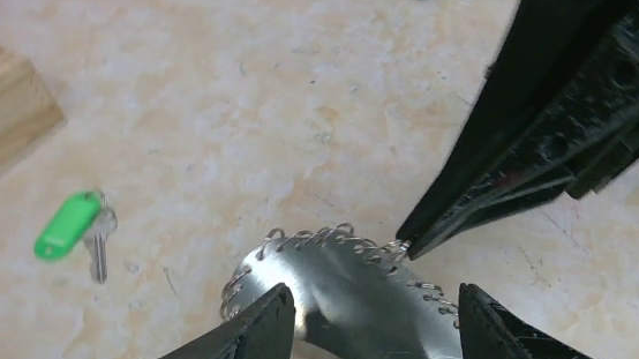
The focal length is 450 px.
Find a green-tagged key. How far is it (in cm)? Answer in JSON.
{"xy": [80, 209], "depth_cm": 27.4}
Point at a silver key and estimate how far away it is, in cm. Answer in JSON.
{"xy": [103, 226], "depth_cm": 27.6}
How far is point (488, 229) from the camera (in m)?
0.300
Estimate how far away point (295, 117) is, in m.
0.340
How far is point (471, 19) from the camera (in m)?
0.429
